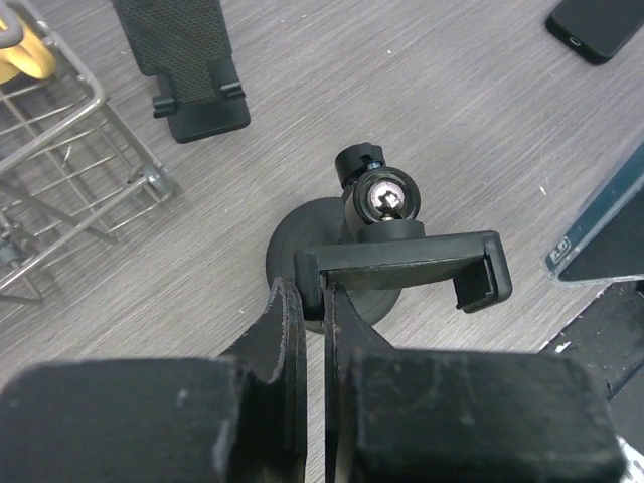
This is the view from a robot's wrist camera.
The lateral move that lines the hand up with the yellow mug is 20.9 centimetres to the left.
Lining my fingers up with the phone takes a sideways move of 27.7 centimetres to the right.
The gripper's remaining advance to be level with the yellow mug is 20.8 centimetres.
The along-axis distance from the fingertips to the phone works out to 32.9 centimetres.
